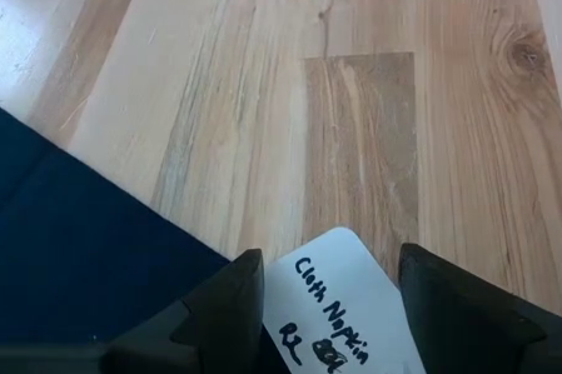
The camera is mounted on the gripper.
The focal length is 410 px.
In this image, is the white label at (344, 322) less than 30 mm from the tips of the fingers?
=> Yes
